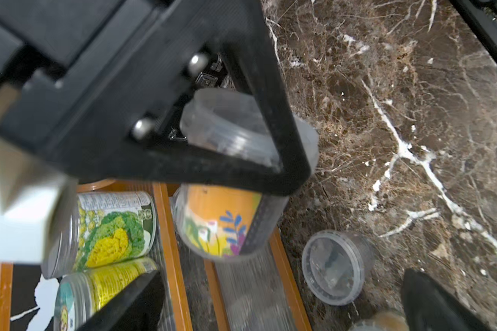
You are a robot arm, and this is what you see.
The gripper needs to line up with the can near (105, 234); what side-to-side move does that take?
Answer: Left: 0.198 m
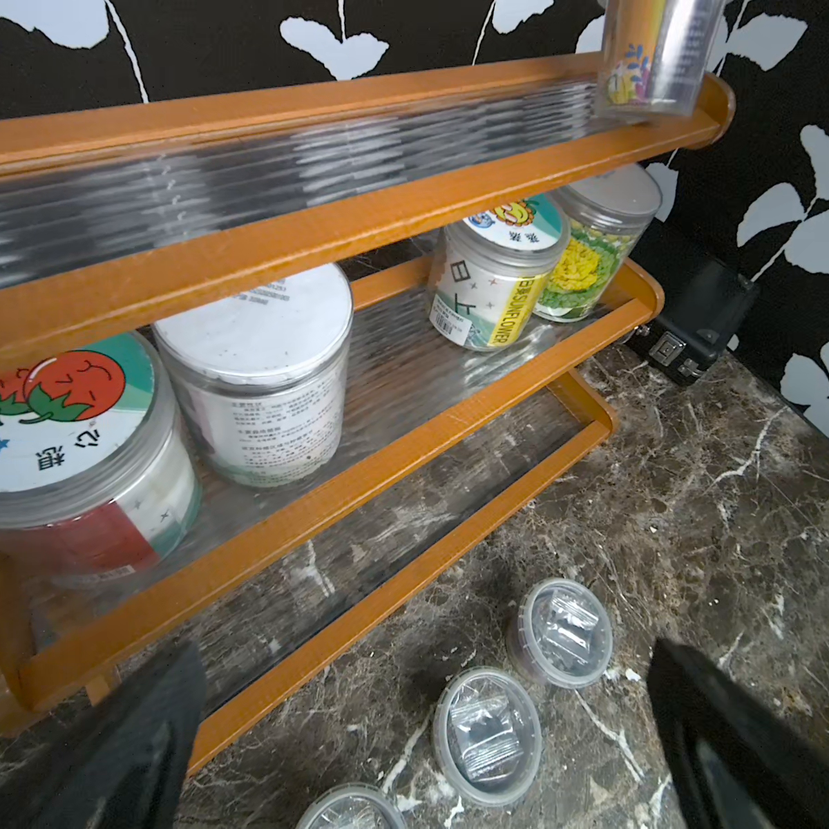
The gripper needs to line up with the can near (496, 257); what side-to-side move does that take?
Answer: Right: 0.042 m
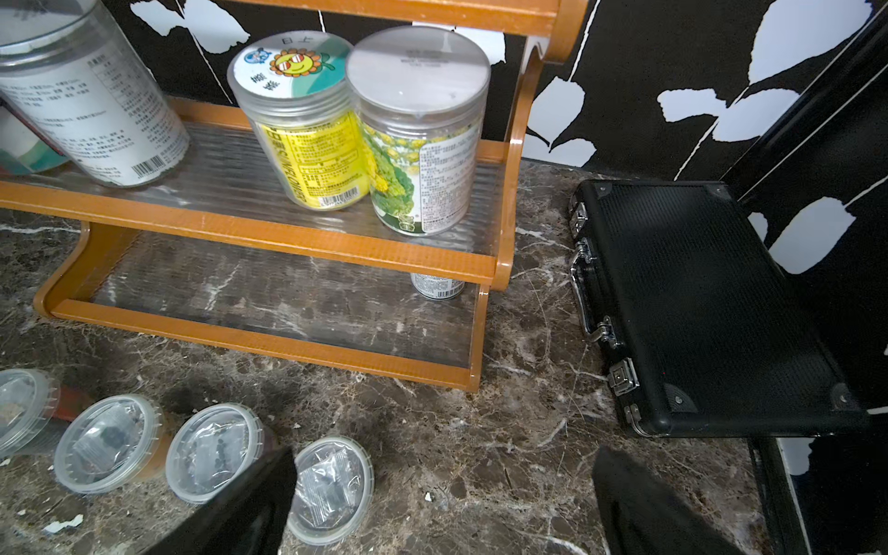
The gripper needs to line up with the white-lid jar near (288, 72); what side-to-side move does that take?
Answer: Left: 0.098 m
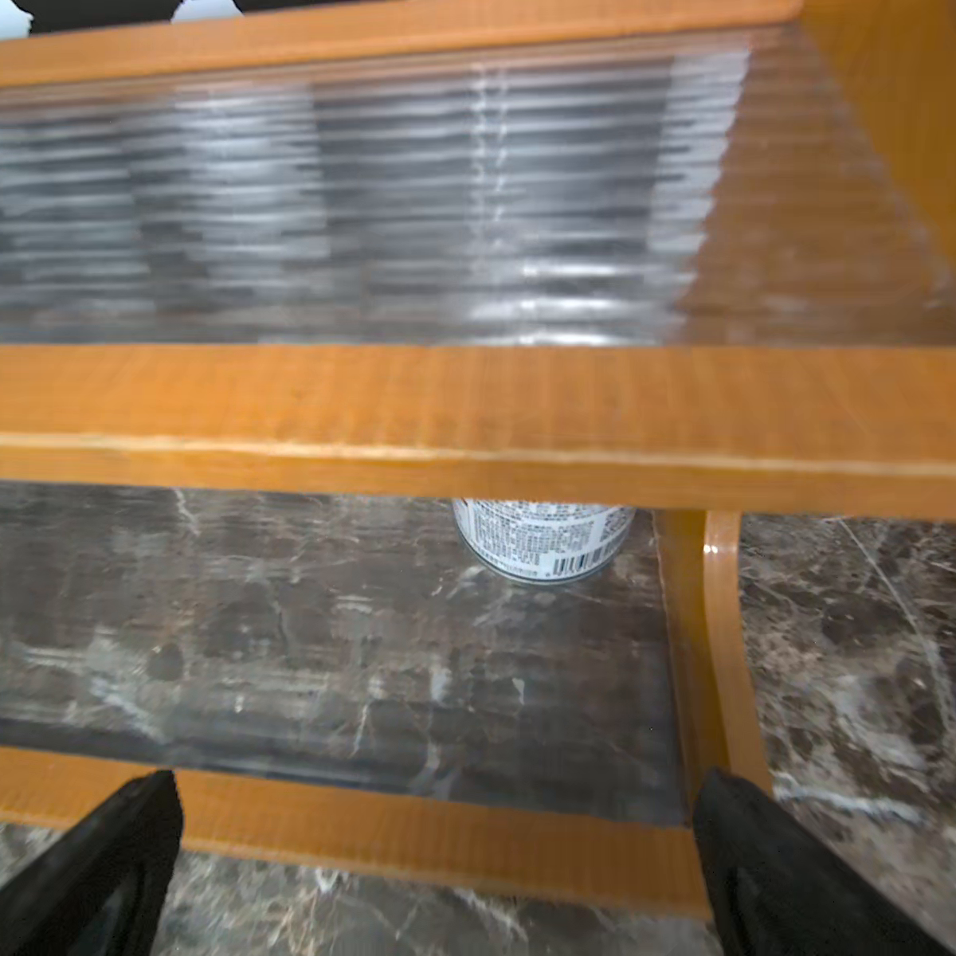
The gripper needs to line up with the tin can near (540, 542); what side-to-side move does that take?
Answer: Right: 0.036 m
